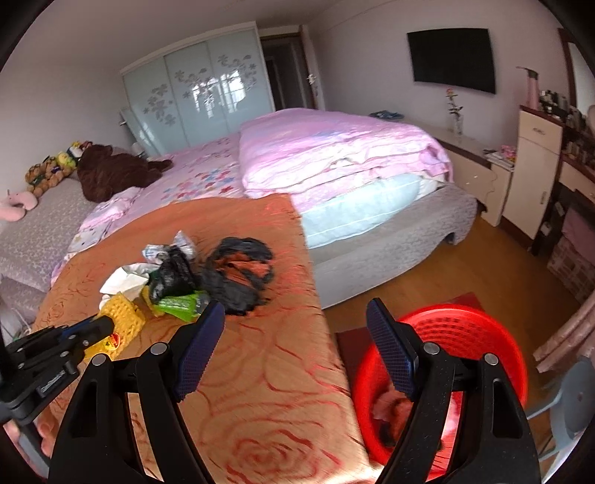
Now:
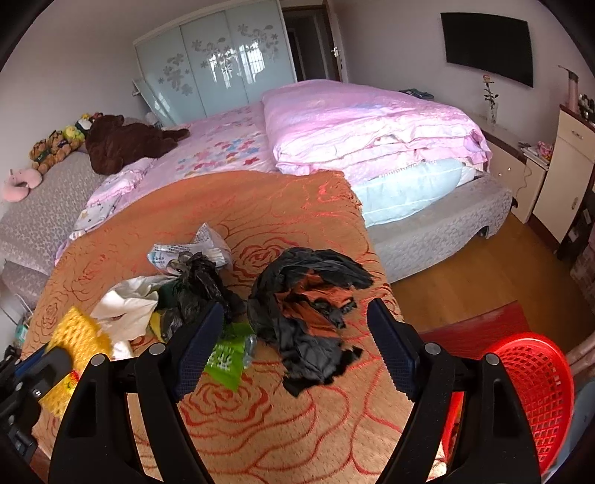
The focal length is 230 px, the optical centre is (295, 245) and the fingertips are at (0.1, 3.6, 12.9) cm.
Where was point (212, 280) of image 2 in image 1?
[182, 261]
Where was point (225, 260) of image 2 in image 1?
[193, 253]
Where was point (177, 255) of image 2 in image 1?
[162, 250]
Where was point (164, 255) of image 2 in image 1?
[153, 250]
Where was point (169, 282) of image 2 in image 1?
[156, 268]
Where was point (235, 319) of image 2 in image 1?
[197, 288]
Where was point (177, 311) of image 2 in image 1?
[160, 279]
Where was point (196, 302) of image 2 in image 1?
[172, 273]
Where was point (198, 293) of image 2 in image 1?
[174, 268]
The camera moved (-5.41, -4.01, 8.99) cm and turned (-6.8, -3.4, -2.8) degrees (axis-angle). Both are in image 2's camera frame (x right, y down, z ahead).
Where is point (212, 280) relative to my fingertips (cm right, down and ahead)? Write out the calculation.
Match in image 1: (182, 261)
Lens distortion: small
Corrected for the turn = (182, 261) rotated by (6.8, 3.4, 2.8) degrees = (199, 229)
Disparity in y = 229 - 280 = -51 px
Pixels from centre = 229 - 245 = -16 px
Depth = (focal length × move down - pixels from centre × move ahead) / disparity = (230 × (-4.01) - (-16) × 8.99) / (-51) = (-922.3 - (-143.84)) / (-51) = -778.46 / (-51) = 15.3 cm
Right of the camera ≈ -5.8 cm
Down from the camera ≈ 2.5 cm
From the fingertips = (right, down, depth) - fingertips = (-5.8, 2.5, 15.3) - (0.1, 3.6, 12.9) = (-5.9, -1.1, 2.4) cm
Between the fingers? no
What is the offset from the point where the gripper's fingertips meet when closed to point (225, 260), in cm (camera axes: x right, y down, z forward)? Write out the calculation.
Match in image 1: (193, 253)
Lens distortion: small
Corrected for the turn = (193, 253) rotated by (6.8, 3.4, 2.8) degrees = (209, 221)
Disparity in y = 221 - 260 = -39 px
Pixels from centre = 221 - 245 = -24 px
Depth = (focal length × move down - pixels from centre × move ahead) / disparity = (230 × (-4.01) - (-24) × 8.99) / (-39) = (-922.3 - (-215.76)) / (-39) = -706.54 / (-39) = 18.1 cm
Right of the camera ≈ -5.7 cm
Down from the camera ≈ 1.2 cm
From the fingertips = (right, down, depth) - fingertips = (-5.7, 1.2, 18.1) - (0.1, 3.6, 12.9) = (-5.8, -2.4, 5.2) cm
Between the fingers? no
